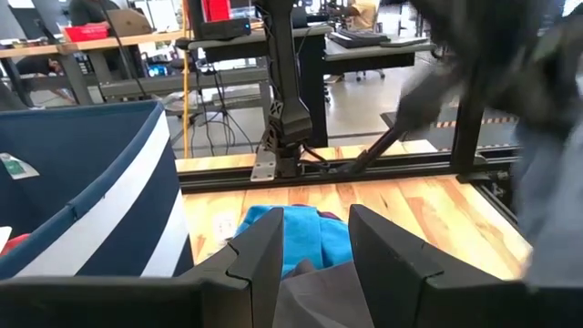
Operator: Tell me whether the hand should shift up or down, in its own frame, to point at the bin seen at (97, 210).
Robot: down
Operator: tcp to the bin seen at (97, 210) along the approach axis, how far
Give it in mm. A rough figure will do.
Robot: 57
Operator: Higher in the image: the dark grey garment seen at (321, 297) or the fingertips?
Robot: the fingertips
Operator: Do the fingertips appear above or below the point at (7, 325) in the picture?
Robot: above
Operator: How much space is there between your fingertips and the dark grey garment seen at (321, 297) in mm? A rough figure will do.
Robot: 212
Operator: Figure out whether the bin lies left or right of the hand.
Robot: left
